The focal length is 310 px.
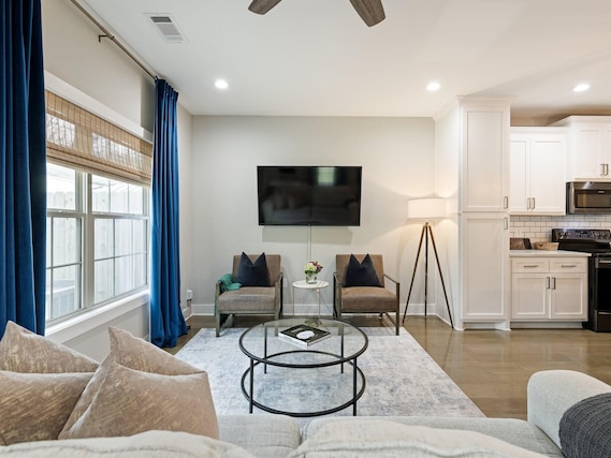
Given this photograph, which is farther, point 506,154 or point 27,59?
point 506,154

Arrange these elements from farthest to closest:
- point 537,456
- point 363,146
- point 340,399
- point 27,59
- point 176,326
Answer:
point 363,146, point 176,326, point 340,399, point 27,59, point 537,456

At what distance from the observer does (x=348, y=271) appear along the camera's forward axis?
158 inches

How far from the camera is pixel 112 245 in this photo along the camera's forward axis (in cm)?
282

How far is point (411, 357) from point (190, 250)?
3.08 meters

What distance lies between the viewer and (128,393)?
770 millimetres

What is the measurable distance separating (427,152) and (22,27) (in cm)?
417

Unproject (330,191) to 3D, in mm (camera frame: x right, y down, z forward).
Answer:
(339, -503, 4143)

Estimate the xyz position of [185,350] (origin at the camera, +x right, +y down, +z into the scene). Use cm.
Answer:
(-117, 119, 308)

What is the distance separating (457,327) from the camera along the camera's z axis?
365cm

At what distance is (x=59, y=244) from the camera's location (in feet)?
7.37

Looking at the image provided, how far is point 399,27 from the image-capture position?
91.7 inches

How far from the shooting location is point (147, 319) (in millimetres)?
3204

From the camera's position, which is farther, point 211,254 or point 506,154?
point 211,254

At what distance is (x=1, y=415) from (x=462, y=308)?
3.90 m

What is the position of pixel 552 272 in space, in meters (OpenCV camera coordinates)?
(2.97, 0.53, 3.61)

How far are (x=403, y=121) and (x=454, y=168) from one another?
107 centimetres

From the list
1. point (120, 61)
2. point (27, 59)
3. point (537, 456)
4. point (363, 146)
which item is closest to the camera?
point (537, 456)

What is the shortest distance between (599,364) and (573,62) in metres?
2.78

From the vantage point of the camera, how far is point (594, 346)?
309 centimetres

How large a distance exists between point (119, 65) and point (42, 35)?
34.8 inches

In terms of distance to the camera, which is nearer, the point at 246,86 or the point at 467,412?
the point at 467,412

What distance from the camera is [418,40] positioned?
2489mm
